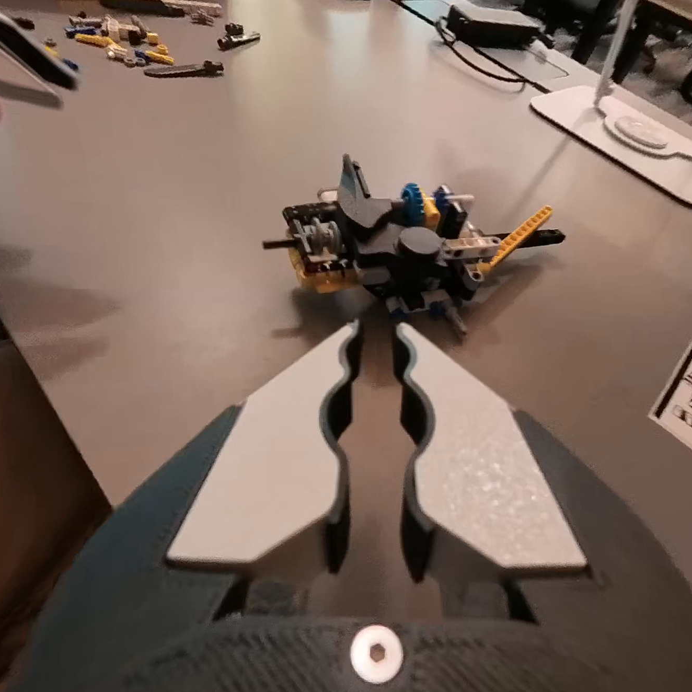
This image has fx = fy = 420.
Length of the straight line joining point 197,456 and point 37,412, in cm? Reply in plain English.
The Euclidean distance from point 197,456 to point 37,412 measures 23.9 cm.

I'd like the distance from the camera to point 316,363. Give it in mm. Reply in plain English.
The z-distance from the camera to point 316,363 is 110 mm.

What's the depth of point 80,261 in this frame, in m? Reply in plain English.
The camera sees point 80,261 at a depth of 0.231 m.

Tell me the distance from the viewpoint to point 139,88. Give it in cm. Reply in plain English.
From where the picture was taken, point 139,88 is about 34.7 cm away.

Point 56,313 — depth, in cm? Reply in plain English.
The camera is separated from point 56,313 by 20.8 cm.

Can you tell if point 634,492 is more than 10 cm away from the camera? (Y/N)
Y

